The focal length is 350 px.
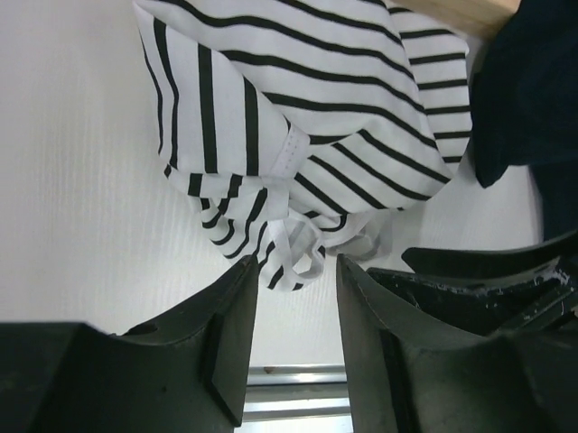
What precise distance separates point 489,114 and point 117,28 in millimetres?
283

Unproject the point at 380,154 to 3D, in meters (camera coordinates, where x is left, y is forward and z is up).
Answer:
(-0.055, 0.225, 0.040)

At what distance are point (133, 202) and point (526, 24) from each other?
12.58 inches

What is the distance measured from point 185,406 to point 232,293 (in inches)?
1.47

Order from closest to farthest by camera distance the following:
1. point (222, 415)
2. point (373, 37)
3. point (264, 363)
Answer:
1. point (222, 415)
2. point (373, 37)
3. point (264, 363)

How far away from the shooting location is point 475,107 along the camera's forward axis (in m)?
0.294

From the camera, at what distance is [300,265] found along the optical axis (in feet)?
0.866

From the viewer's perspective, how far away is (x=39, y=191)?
0.236 meters

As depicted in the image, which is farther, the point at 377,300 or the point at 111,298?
the point at 111,298

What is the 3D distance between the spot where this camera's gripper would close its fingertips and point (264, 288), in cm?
15.3

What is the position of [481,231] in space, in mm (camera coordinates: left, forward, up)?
(-187, 349, -14)

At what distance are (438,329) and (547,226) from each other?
14.69 inches

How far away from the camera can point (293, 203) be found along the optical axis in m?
0.243

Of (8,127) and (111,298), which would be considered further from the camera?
(111,298)

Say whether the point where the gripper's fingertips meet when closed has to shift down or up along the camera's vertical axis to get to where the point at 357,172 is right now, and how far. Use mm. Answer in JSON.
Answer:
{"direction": "up", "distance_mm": 48}

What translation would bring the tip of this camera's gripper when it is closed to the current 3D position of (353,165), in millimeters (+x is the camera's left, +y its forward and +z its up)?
(-38, 79, 53)

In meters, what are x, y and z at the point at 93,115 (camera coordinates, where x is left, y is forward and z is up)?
(0.136, 0.238, 0.069)

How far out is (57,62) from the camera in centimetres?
22.7

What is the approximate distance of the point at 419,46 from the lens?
25.2 cm

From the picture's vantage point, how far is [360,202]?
243 mm

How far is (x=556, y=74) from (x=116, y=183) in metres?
0.332

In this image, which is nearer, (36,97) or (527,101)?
(36,97)

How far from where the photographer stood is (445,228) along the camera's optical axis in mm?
336

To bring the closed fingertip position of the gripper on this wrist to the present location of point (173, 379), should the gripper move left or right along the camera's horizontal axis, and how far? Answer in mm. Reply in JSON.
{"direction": "left", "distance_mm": 20}

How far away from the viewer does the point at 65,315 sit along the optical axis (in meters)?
0.254

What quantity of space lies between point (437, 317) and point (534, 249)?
3.39 inches

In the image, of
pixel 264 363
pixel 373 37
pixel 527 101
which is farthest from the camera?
pixel 264 363
